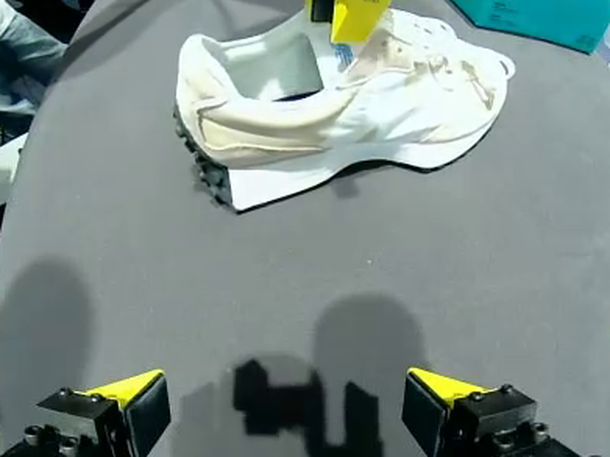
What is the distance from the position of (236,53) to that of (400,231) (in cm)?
17.4

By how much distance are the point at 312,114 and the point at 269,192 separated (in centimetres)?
7.4

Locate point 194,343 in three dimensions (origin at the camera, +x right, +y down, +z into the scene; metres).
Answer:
(-0.075, 0.078, 0.206)

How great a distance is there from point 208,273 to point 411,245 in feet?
0.484

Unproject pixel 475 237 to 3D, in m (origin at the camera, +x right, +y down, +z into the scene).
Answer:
(0.133, 0.005, 0.234)

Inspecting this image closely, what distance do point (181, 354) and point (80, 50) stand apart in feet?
1.594

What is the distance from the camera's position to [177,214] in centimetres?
24.7

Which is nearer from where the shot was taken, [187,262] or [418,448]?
[418,448]

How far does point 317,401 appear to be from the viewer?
7.47 inches

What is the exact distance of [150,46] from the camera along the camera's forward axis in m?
0.352

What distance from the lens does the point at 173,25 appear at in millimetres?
370

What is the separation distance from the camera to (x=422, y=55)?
0.193m

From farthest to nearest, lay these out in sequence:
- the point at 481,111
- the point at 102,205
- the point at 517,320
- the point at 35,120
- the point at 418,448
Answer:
1. the point at 35,120
2. the point at 102,205
3. the point at 481,111
4. the point at 517,320
5. the point at 418,448

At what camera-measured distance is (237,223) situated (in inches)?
9.53

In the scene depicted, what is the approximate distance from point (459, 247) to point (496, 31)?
0.376 m

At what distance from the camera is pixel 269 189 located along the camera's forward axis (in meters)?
0.242

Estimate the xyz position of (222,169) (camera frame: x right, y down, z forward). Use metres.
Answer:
(-0.060, -0.044, 0.235)

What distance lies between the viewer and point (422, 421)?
86 millimetres

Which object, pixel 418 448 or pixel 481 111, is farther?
pixel 481 111

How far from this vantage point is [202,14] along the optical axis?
377 millimetres

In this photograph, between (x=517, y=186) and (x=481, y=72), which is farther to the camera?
(x=517, y=186)

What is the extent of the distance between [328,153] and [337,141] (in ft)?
0.060

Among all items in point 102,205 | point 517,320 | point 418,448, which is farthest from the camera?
point 102,205
